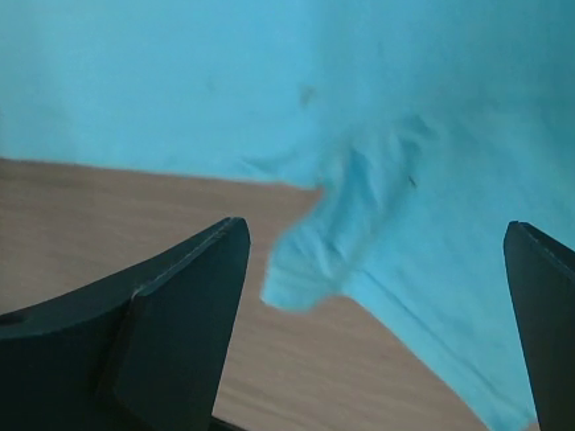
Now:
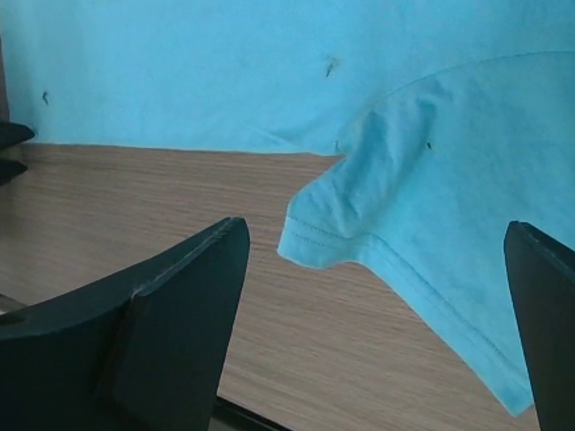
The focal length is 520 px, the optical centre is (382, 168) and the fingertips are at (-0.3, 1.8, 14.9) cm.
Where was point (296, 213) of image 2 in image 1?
[279, 260]
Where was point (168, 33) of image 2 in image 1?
[126, 50]
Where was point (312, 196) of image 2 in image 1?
[295, 242]
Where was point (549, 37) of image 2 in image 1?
[538, 85]
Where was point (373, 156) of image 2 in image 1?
[355, 196]
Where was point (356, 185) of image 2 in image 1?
[339, 228]
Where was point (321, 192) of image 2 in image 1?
[304, 238]
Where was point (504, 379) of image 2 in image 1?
[493, 407]
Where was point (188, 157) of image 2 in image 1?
[156, 181]
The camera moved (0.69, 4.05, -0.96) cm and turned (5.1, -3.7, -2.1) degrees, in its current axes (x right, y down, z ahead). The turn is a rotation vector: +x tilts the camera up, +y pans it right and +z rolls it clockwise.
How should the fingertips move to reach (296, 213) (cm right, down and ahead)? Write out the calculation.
Same point in image 1: (279, 260)
Lens distortion: small
Without the rotation = (279, 260) rotated by (-5.1, 3.7, 2.1) degrees = (308, 304)
Disparity in y = 304 − 213 = 91 px
Pixels from centre = 304 − 168 = 136 px
Depth = (focal length × move down − pixels from centre × move ahead) ÷ disparity = (520 × 4.05 − 136 × (-0.96)) ÷ 91 = (2106 − (-130.56)) ÷ 91 = 2236.56 ÷ 91 = 24.6 cm
Right of the camera = (x − centre x) × depth ÷ focal length = (296 − 382) × 24.6 ÷ 520 = -4.1 cm
Down from the camera = (y − centre y) × depth ÷ focal length = (213 − 168) × 24.6 ÷ 520 = 2.1 cm
Offset = (right, down, depth) − fingertips = (-4.1, 2.1, 24.6) − (-0.3, 1.8, 14.9) = (-3.8, 0.3, 9.7) cm
Is that point where the fingertips would close? no
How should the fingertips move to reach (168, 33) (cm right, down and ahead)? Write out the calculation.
Same point in image 1: (126, 50)
Lens distortion: small
Without the rotation = (126, 50) rotated by (-5.1, 3.7, 2.1) degrees = (174, 92)
Disparity in y = 92 − 33 = 59 px
Pixels from centre = 92 − 168 = -76 px
Depth = (focal length × move down − pixels from centre × move ahead) ÷ disparity = (520 × 4.05 − (-76) × (-0.96)) ÷ 59 = (2106 − 72.96) ÷ 59 = 2033.04 ÷ 59 = 34.5 cm
Right of the camera ≈ -14.4 cm
Down from the camera ≈ -9.1 cm
Offset = (right, down, depth) − fingertips = (-14.4, -9.1, 34.5) − (-0.3, 1.8, 14.9) = (-14.1, -10.9, 19.6) cm
Is that point where the fingertips would close? no
